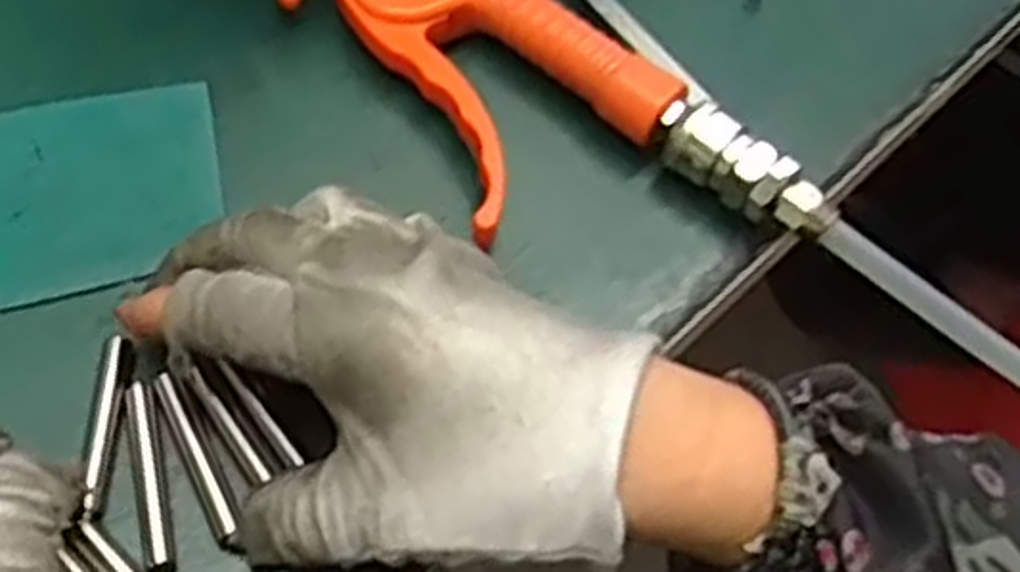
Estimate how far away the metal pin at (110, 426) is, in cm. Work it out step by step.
Edge pixels: (122, 335), (85, 518)
True span ≈ 4.8 cm
Span in the image = √((122 − 85)² + (518 − 335)²) = 187 px
Focal length ≈ 1210 px
Depth = focal length × true span ÷ span in the image = 1210 × 4.8 ÷ 187 = 31.1 cm
